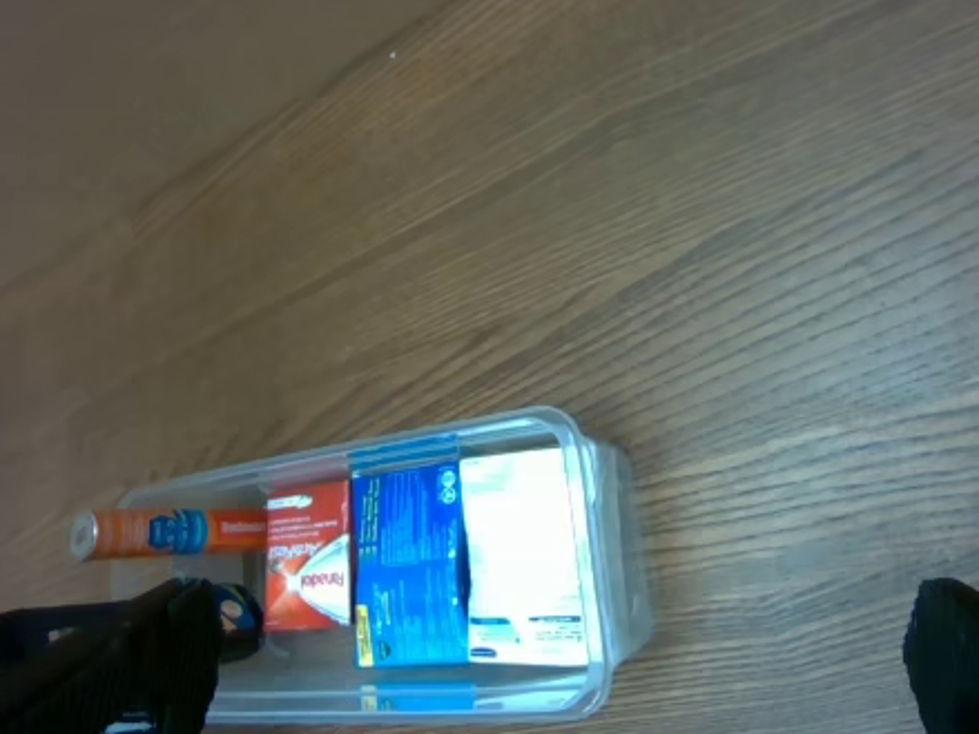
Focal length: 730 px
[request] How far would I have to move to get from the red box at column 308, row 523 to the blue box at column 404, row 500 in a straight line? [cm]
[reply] 7.9 cm
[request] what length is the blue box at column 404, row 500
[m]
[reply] 0.110 m
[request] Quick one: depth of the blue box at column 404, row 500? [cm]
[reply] 42.9 cm
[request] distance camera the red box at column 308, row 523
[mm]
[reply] 462 mm
